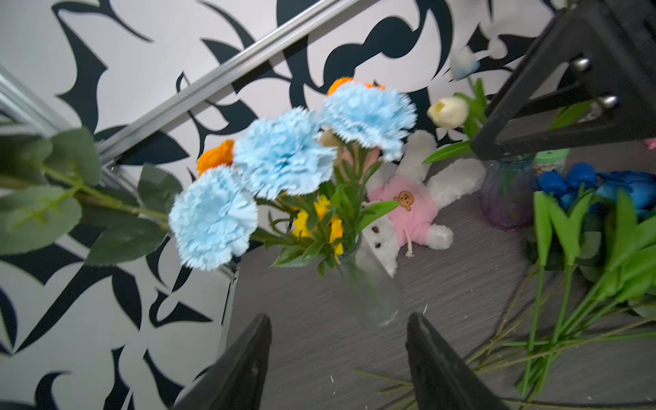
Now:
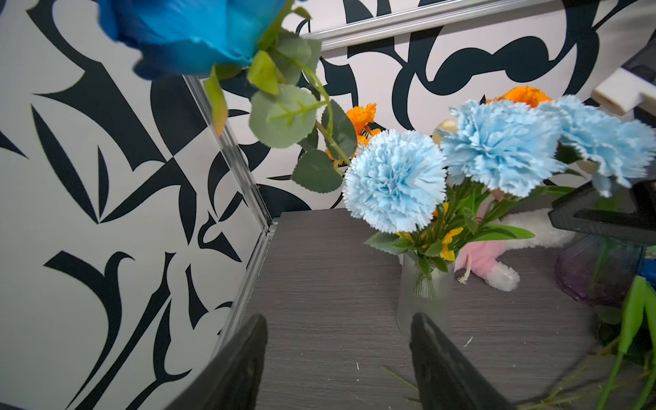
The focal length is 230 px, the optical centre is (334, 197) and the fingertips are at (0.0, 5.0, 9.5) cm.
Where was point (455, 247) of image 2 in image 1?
[343, 240]
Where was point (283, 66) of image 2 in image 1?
[23, 171]
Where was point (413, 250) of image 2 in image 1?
[320, 256]
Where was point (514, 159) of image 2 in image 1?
[280, 166]
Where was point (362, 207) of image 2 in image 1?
[187, 255]
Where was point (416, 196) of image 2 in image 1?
[215, 229]
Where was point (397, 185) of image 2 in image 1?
[197, 226]
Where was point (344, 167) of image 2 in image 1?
[168, 222]
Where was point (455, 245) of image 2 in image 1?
[344, 237]
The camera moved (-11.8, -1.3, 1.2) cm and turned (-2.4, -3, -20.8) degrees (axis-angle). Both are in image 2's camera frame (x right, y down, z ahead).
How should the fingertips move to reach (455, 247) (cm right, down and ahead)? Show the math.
Match in image 1: (343, 240)
Lens distortion: small
With the camera's turn undone = (343, 240) rotated by (2.4, 3, 20.8) degrees = (341, 233)
Disparity in x = 341 - 455 = -114 px
Pixels from centre = 341 - 334 = 7 px
Depth = (focal length · move right - pixels from centre · move ahead) / disparity = (230 · (-11.8) - 7 · 1.2) / (-114) = (-2714 - 8.4) / (-114) = -2722.4 / (-114) = 23.9 cm
Right of the camera ≈ 12.6 cm
Down from the camera ≈ 4.9 cm
From the fingertips = (right, down, depth) - fingertips = (12.6, 4.9, 23.9) - (0.0, 5.0, 9.5) = (12.6, -0.1, 14.4) cm
Between the fingers? no
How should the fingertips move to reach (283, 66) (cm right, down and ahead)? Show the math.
Match in image 1: (23, 171)
Lens distortion: small
With the camera's turn undone = (23, 171) rotated by (2.4, 3, 20.8) degrees = (79, 62)
Disparity in x = 79 - 283 = -204 px
Pixels from centre = 79 - 334 = -255 px
Depth = (focal length · move right - pixels from centre · move ahead) / disparity = (230 · (-11.8) - (-255) · 1.2) / (-204) = (-2714 - (-306)) / (-204) = -2408 / (-204) = 11.8 cm
Right of the camera ≈ -2.6 cm
Down from the camera ≈ -6.3 cm
From the fingertips = (right, down, depth) - fingertips = (-2.6, -6.3, 11.8) - (0.0, 5.0, 9.5) = (-2.6, -11.3, 2.3) cm
Between the fingers? no
